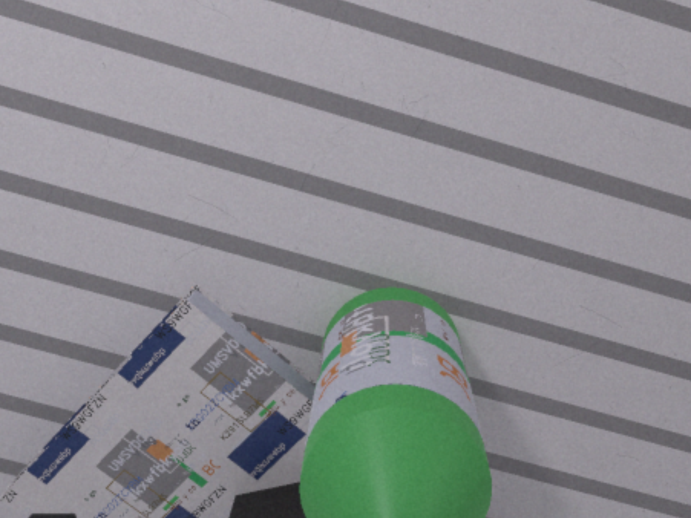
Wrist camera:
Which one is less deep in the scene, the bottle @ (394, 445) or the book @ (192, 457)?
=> Closer: the bottle
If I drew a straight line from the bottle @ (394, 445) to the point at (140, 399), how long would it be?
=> Somewhere around 15.6 centimetres.
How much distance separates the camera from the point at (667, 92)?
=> Depth: 30.2 centimetres.
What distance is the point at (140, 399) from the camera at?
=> It's 34.4 centimetres away.
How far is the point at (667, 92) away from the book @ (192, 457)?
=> approx 27.4 centimetres
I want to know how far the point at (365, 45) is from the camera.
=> It's 30.2 centimetres away.
